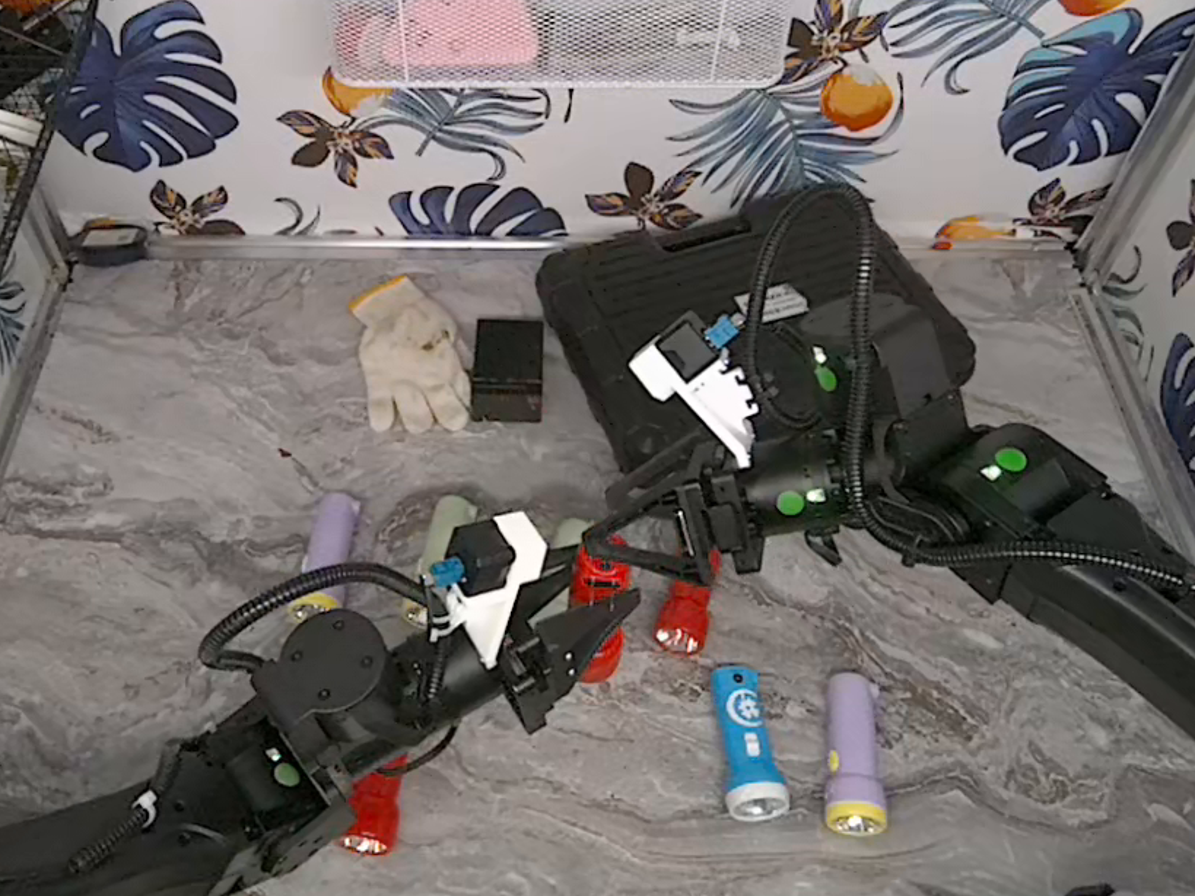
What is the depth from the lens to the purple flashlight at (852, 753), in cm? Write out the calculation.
True size: about 13.2 cm
Edge pixels: (852, 667), (852, 839)
Apparent size = 839 - 667 = 172 px
Focal length: about 1090 px
Distance from the camera = focal length * true size / apparent size = 1090 * 13.2 / 172 = 83.7 cm
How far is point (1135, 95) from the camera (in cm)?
113.4
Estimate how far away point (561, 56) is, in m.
0.922
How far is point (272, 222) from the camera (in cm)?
127.6
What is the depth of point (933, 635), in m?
0.951
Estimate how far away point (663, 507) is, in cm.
62.4
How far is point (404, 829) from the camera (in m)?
0.848
